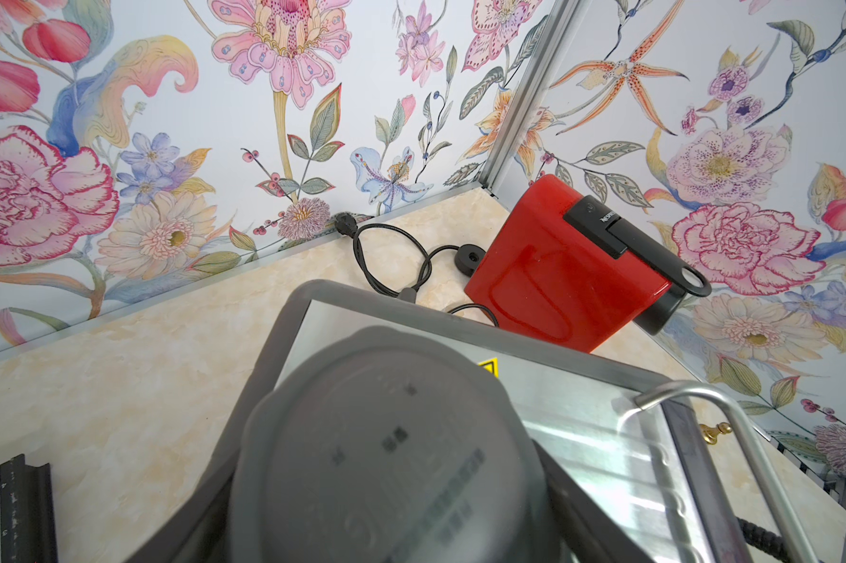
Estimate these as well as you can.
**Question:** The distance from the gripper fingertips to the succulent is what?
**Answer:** I don't see the succulent anywhere in the frame.

**Question:** Find a red coffee machine and give the pixel.
**Answer:** x=556, y=277

